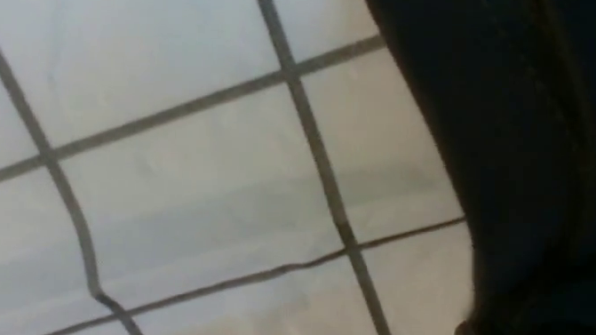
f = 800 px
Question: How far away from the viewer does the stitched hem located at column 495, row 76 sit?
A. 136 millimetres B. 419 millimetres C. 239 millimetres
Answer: A.

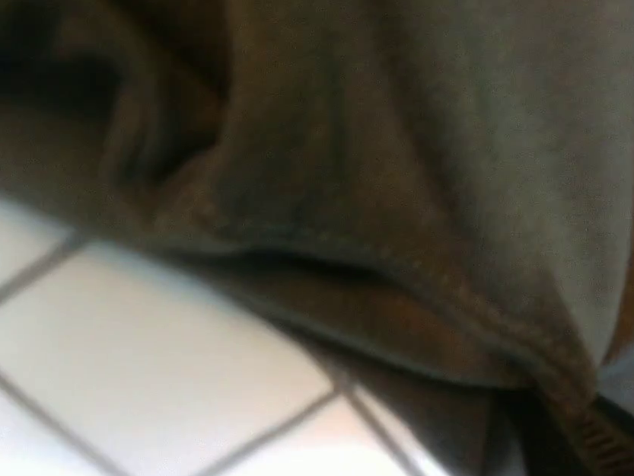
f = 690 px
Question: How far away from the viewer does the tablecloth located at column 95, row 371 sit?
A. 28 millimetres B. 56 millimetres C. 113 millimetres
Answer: C.

